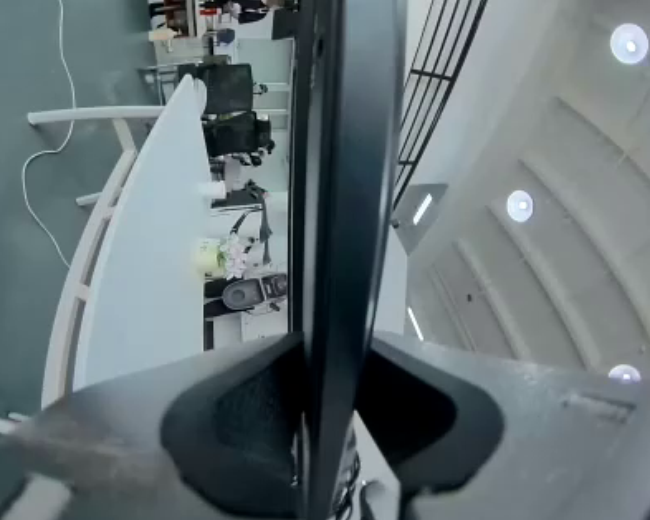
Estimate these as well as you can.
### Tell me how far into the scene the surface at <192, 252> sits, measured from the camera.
2.7ft

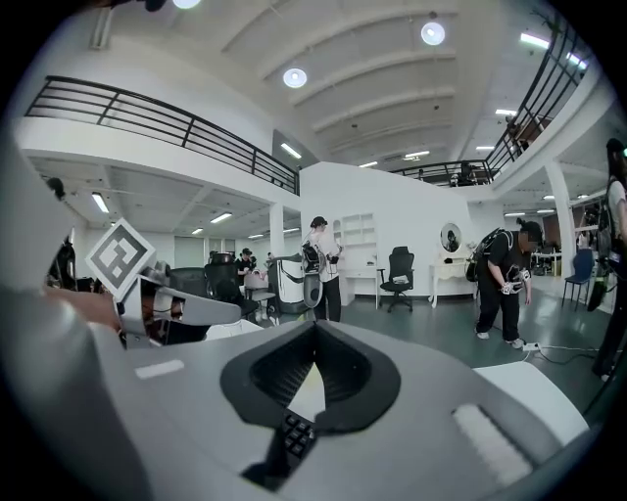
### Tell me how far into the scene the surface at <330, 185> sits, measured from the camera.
11.6ft

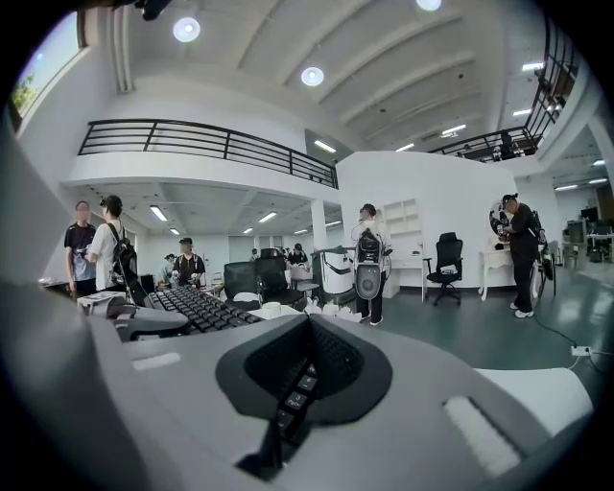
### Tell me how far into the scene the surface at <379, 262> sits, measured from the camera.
5.5ft

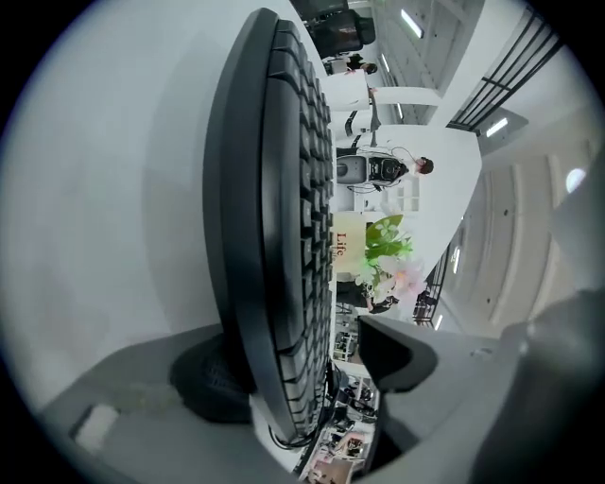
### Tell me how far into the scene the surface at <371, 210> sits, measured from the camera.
9.1ft

